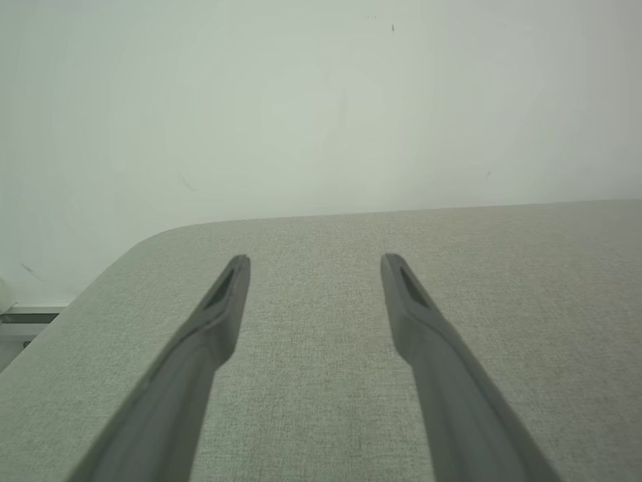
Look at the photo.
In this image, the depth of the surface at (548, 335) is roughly 24.8 cm.
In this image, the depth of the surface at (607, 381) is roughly 21.2 cm.
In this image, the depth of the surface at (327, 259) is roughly 36.2 cm.
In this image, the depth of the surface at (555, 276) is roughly 30.5 cm.
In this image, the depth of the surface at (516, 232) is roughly 39.0 cm.
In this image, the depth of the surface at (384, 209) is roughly 67.1 cm.
